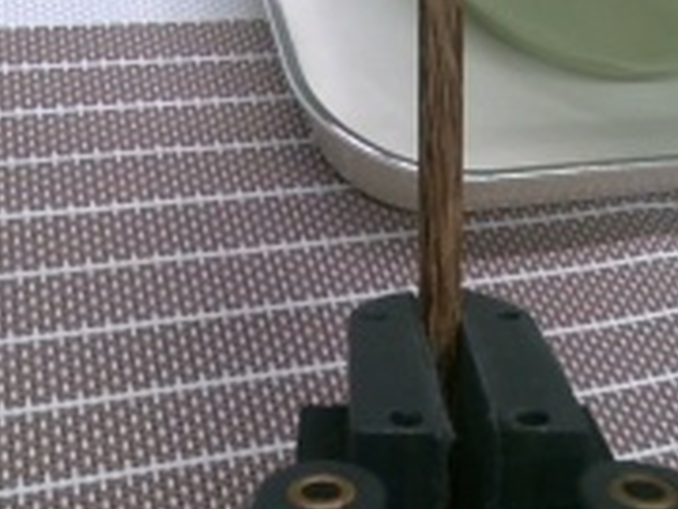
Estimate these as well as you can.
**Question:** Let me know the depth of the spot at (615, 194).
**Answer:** 16.8 cm

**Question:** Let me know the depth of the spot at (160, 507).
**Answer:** 11.9 cm

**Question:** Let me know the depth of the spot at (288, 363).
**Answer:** 13.6 cm

